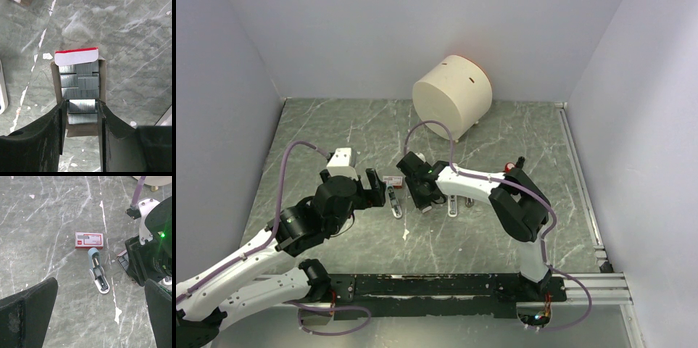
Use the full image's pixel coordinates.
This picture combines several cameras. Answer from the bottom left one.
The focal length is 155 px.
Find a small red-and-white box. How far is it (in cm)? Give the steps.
Pixel: (89, 240)
Endpoints: (75, 240), (103, 240)
Size in the image = 103 - 75 = 28 px
Physical size ~ 6.9 cm
Depth = focal length * physical size / size in the image = 155 * 6.9 / 28 = 38.2 cm
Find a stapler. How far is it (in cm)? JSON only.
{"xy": [98, 272], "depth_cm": 35.9}
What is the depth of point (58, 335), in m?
0.32
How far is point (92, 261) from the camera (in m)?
0.33
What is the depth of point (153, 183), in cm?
45.2
